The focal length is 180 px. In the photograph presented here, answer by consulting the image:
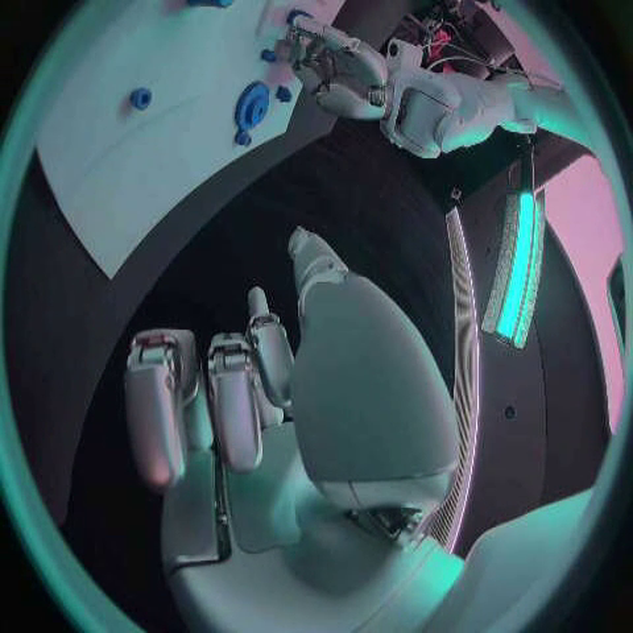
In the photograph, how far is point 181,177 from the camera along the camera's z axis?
15.7 centimetres

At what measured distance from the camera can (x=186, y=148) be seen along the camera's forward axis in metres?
0.135

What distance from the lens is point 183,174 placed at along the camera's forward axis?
0.158 metres

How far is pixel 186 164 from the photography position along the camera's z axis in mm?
151

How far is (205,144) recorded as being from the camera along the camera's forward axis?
0.157 m

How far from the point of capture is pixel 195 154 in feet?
0.509
